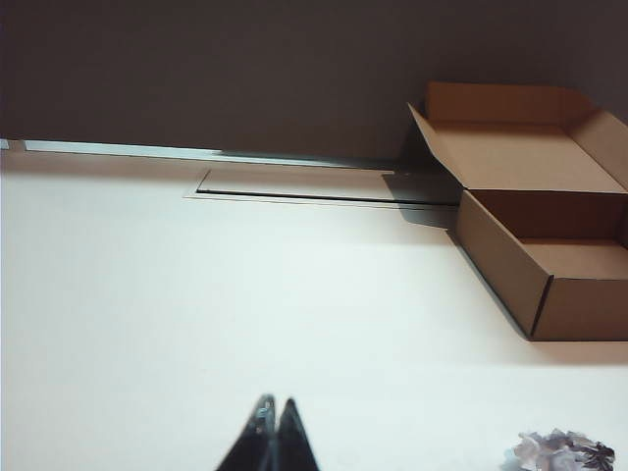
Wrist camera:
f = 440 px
the point at (422, 406) ↔ the flat cover plate near (324, 185) distance = 413 mm
distance from the point at (367, 380) to the point at (365, 339) = 45 mm
Euclidean the point at (56, 164)–the point at (492, 45) = 673 mm
depth reading for the flat cover plate near (324, 185) = 662 mm
camera depth of the point at (422, 406) = 302 mm
estimated 3D distance, the point at (552, 63) to the point at (147, 86) = 604 mm
